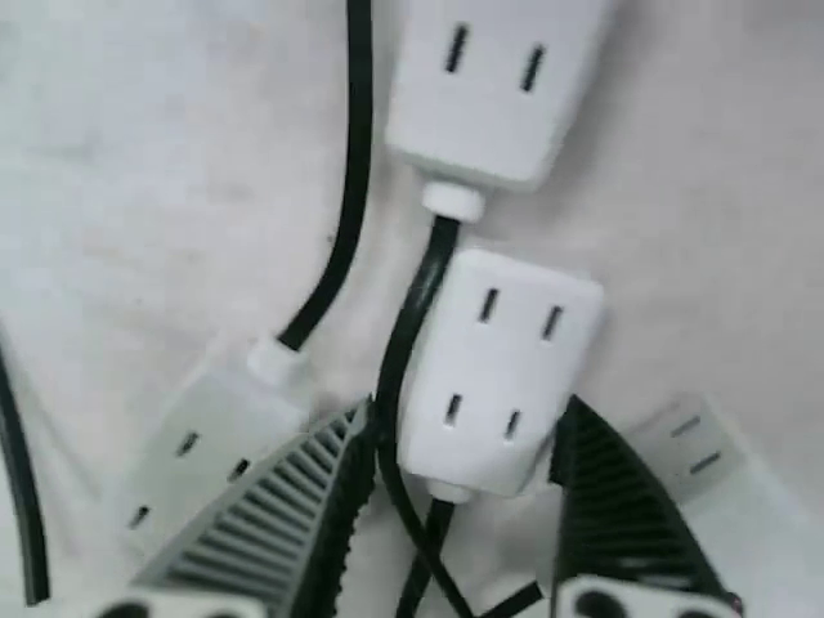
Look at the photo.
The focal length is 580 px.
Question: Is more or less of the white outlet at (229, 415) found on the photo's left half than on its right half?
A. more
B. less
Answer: A

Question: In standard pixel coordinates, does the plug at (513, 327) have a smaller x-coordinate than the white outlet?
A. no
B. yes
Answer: A

